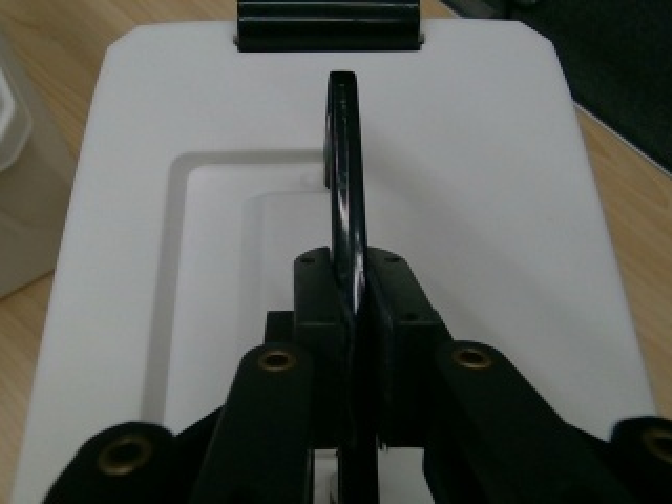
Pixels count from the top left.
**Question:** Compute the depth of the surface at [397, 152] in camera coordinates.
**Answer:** 16.9cm

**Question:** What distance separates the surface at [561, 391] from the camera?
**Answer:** 13.2cm

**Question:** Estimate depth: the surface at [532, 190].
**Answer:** 16.7cm

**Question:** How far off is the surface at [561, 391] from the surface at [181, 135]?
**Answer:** 15.1cm

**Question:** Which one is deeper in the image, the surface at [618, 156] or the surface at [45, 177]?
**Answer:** The surface at [618, 156]

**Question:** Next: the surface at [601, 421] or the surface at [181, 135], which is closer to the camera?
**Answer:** The surface at [601, 421]

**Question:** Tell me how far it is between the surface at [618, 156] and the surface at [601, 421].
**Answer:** 27.2cm

